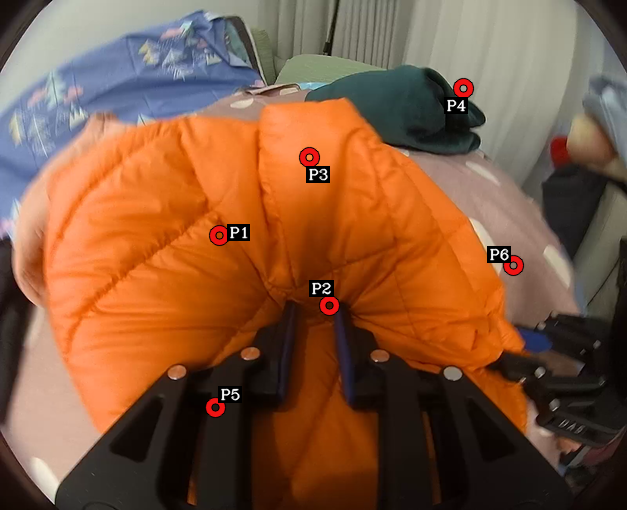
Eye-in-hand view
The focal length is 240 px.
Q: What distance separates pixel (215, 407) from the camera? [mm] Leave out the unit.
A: 50
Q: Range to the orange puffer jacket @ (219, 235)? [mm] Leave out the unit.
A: 107
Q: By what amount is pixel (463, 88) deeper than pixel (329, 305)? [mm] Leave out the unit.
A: 528
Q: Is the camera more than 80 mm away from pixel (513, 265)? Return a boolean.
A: True
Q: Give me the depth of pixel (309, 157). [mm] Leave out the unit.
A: 106
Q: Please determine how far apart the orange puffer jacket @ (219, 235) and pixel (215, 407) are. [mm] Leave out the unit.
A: 77
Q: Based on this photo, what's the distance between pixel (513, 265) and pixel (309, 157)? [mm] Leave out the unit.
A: 223
